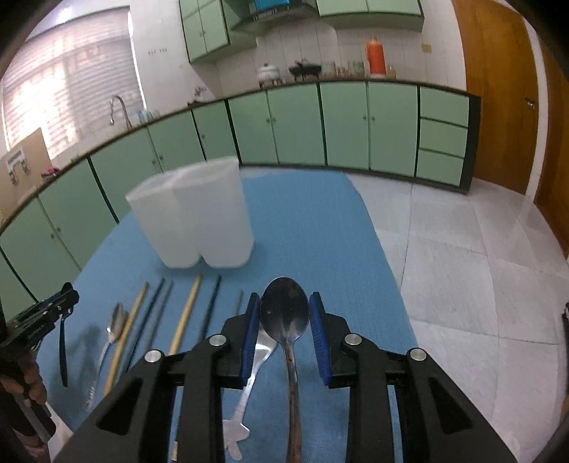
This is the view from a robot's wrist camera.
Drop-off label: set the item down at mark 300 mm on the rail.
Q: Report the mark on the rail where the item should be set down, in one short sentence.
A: The item should be set down at the 300 mm mark.
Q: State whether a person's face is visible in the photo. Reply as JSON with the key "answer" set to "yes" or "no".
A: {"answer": "no"}
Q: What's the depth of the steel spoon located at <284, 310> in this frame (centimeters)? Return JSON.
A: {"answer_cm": 12}
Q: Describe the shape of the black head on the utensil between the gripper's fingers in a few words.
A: Rounded oval
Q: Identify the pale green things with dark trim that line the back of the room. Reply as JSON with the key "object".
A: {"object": "kitchen cabinets"}
